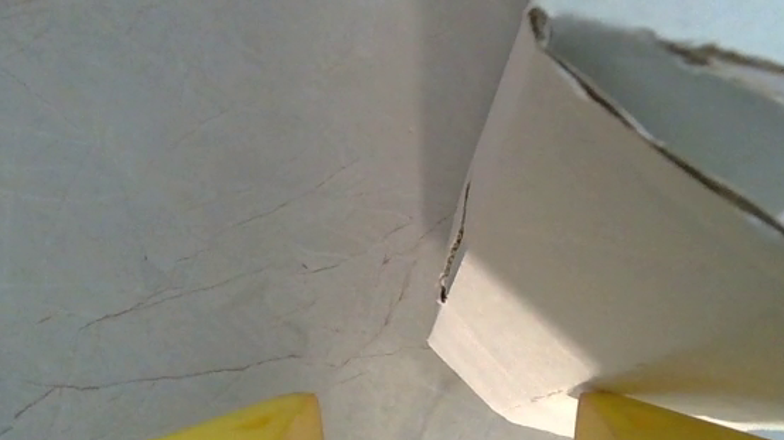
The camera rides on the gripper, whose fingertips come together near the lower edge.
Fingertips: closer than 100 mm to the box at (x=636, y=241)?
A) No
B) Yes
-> B
